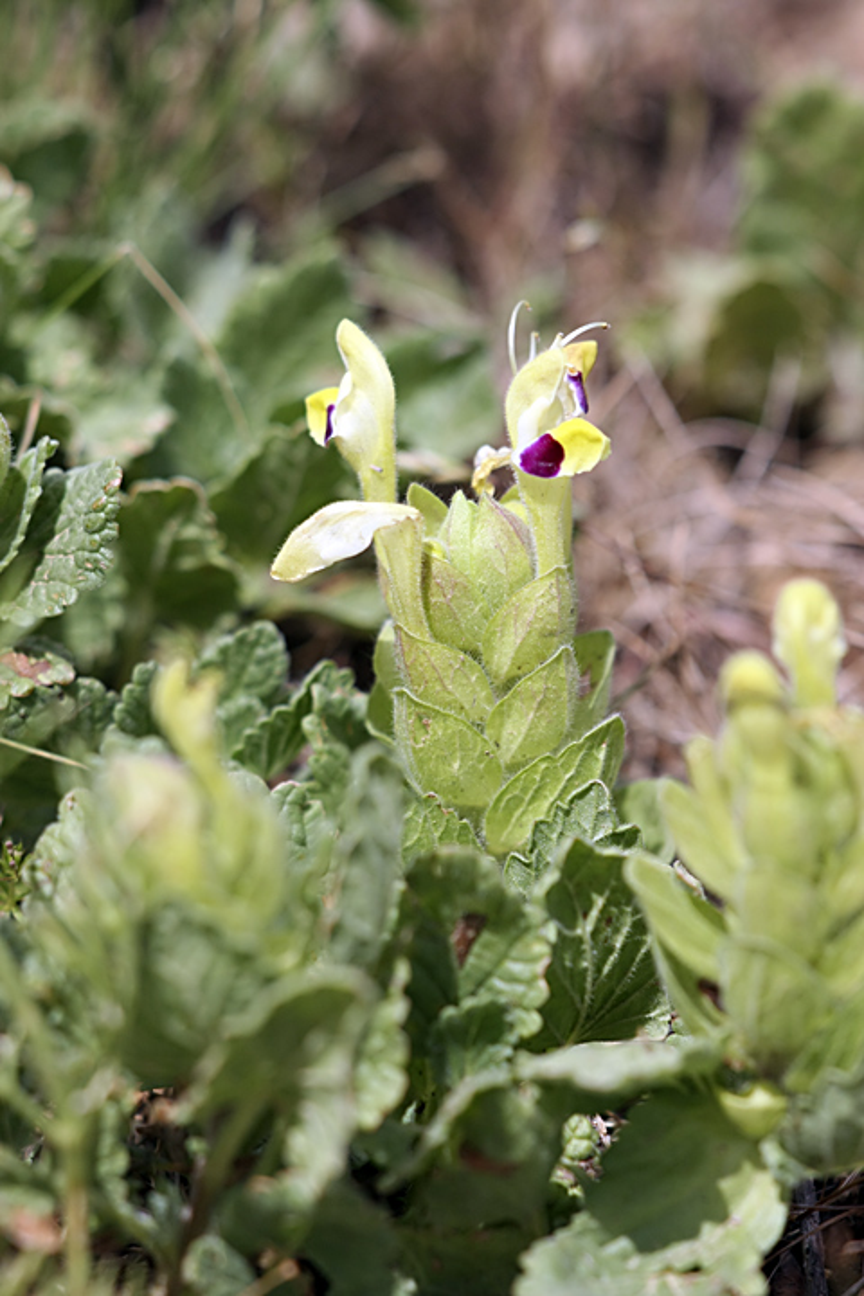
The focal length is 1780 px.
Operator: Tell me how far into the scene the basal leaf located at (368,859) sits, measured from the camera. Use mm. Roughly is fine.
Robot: 146 millimeters
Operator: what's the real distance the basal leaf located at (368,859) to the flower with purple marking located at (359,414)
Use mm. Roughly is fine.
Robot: 54 millimeters
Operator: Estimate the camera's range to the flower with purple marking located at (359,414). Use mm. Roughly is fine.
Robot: 181 millimeters
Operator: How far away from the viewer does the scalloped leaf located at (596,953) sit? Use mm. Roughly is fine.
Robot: 170 millimeters
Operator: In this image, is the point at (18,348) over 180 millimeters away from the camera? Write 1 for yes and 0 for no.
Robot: 1
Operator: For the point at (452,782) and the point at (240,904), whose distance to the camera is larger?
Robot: the point at (452,782)
